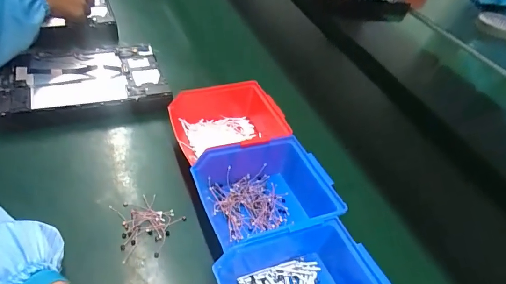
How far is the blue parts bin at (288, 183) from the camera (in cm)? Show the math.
Edge pixels: (202, 205), (322, 168)
Actual span: about 14.5 cm
Apparent span = sqrt((322 - 202)^2 + (205 - 168)^2) = 126 px
Focal length: about 350 px
Depth = focal length * actual span / apparent span = 350 * 14.5 / 126 = 40.3 cm
